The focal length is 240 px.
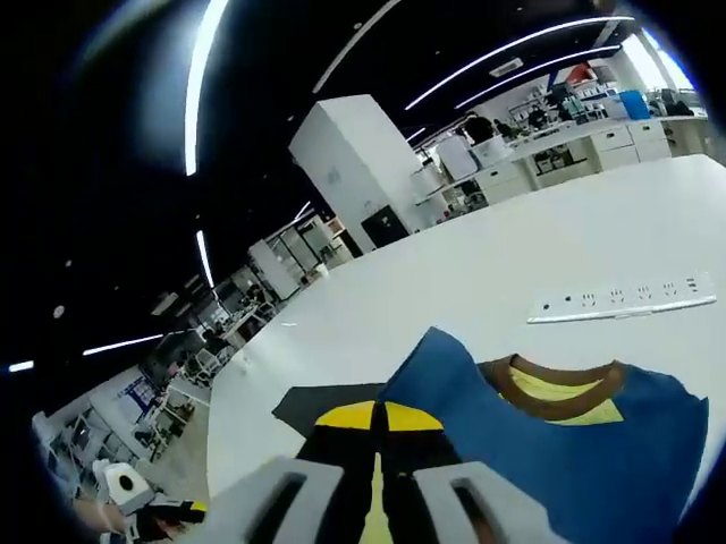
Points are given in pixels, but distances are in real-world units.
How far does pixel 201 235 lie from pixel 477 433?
15.439 feet

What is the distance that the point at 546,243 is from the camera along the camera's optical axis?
360 mm

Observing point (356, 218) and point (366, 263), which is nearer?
point (366, 263)

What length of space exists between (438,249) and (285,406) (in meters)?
0.577

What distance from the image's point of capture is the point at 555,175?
2608 mm

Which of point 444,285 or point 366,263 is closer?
point 444,285

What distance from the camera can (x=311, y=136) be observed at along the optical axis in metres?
2.471

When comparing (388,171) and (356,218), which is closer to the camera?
(388,171)

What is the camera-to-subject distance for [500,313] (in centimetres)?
30.6

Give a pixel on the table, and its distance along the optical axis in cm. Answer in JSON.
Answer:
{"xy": [454, 283], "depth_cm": 46.2}

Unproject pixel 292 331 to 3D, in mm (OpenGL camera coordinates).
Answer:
(-334, -167, -918)

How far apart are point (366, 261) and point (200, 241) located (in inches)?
161.63

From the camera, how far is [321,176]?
9.233ft

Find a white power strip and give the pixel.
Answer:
(624, 300)

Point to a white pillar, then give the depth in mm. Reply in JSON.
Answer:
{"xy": [352, 170], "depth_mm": 2474}

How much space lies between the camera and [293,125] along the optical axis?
8.373ft

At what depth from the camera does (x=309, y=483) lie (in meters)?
0.047

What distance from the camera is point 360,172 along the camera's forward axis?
7.956ft

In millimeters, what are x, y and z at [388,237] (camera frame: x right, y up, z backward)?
(149, 576, -2569)

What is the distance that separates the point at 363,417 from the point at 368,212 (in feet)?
9.214

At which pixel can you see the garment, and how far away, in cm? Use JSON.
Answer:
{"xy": [545, 453], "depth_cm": 11.1}
